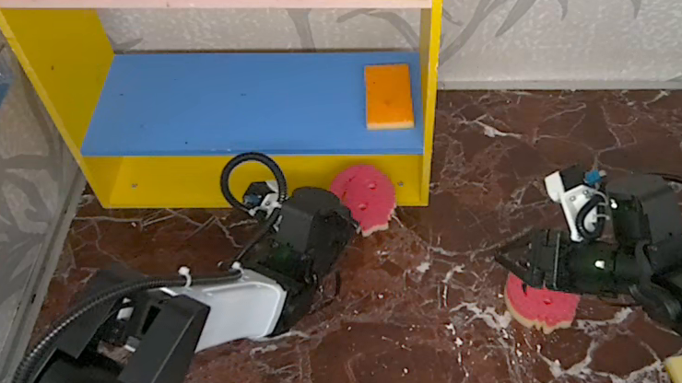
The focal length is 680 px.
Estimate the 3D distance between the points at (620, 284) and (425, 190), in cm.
39.5
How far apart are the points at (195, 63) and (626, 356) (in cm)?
76.8
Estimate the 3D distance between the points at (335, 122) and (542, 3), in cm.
42.8
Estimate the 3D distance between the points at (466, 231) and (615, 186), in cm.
37.2
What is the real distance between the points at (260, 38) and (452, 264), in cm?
52.7
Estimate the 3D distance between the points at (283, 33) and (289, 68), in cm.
16.0
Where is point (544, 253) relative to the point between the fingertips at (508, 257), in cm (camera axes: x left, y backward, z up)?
-2.6, 8.5, 1.8
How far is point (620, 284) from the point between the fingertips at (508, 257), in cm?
16.1
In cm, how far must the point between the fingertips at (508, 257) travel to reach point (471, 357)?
16.8
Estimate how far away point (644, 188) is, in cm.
67.9
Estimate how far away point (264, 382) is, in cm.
89.7
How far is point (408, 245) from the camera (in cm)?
103.0
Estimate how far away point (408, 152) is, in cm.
96.1
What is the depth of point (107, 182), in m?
1.065
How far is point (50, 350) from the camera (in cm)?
49.5
